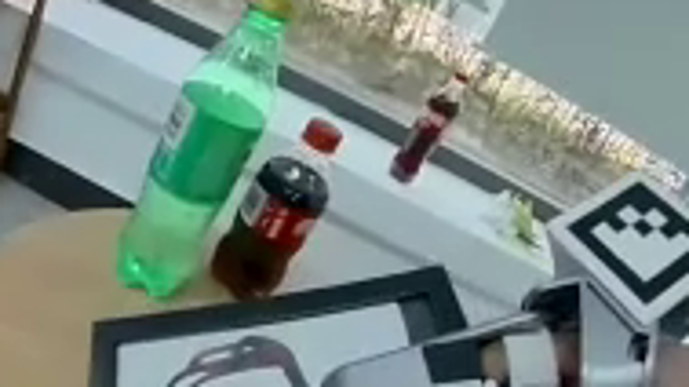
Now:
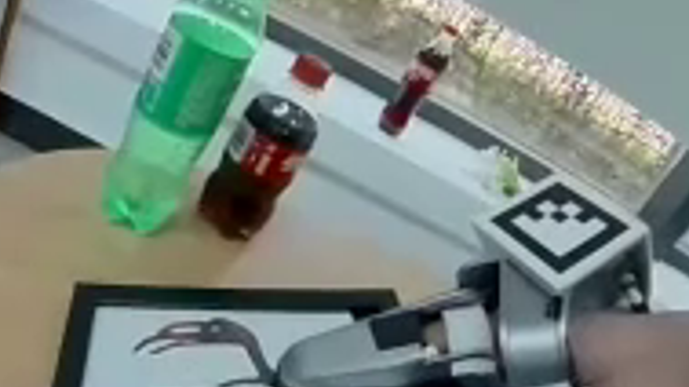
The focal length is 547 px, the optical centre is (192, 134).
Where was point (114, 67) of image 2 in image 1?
[126, 116]
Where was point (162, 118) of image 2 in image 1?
[174, 187]
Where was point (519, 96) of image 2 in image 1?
[531, 135]
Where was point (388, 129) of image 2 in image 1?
[400, 176]
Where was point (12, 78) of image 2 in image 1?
[25, 126]
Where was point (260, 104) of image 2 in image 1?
[272, 167]
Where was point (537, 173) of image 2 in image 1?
[551, 215]
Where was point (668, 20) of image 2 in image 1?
[678, 58]
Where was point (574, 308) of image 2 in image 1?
moved
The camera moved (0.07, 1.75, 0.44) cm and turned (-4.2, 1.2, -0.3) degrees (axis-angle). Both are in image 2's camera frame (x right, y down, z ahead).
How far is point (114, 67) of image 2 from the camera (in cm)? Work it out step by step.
In image 1: (126, 116)
Lens distortion: small
Without the rotation = (126, 116) rotated by (4.2, -1.2, 0.3) degrees = (114, 75)
Parallax in y = 75 - 67 = 8 px, too small to triangulate
Estimated depth: about 109.9 cm
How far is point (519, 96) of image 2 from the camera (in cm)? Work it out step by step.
In image 1: (531, 135)
Lens distortion: too large to triangulate
Estimated depth: about 122.5 cm
